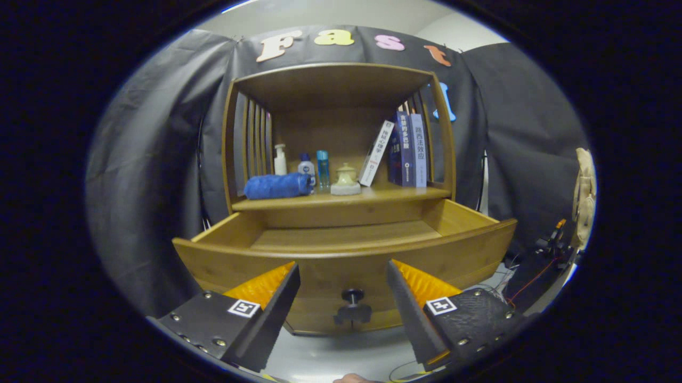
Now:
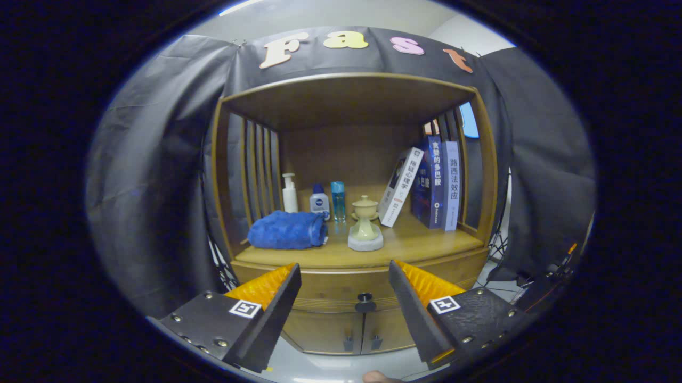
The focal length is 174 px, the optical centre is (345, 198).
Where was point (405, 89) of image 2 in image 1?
[376, 74]
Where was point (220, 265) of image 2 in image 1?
hidden
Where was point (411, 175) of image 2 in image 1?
[384, 142]
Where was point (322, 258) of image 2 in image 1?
[308, 201]
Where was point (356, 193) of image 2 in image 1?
[338, 162]
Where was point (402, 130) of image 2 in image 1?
[379, 112]
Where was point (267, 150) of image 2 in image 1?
[262, 126]
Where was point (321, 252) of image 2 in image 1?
[307, 198]
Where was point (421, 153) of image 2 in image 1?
[391, 125]
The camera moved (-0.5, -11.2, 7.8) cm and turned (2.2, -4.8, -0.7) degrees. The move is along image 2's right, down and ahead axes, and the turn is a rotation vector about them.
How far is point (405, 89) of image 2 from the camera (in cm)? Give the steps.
In image 1: (376, 74)
Lens distortion: too large to triangulate
Depth by eye ~ 28.7 cm
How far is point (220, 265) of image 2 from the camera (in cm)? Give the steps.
In image 1: hidden, so can't triangulate
Depth by eye ~ 63.4 cm
